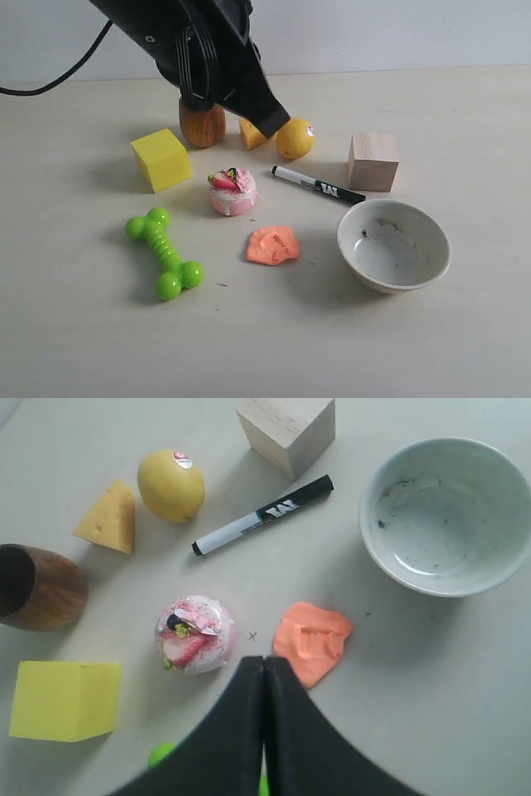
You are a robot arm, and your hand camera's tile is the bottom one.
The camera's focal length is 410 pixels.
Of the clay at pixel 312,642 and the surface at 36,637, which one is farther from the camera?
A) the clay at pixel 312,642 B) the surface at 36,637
B
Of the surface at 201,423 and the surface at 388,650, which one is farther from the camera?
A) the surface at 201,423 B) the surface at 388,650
A
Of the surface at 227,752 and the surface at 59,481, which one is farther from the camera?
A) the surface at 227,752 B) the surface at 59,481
B
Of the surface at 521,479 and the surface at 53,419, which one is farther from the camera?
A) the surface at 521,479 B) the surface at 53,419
B
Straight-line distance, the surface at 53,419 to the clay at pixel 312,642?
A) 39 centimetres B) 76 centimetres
A
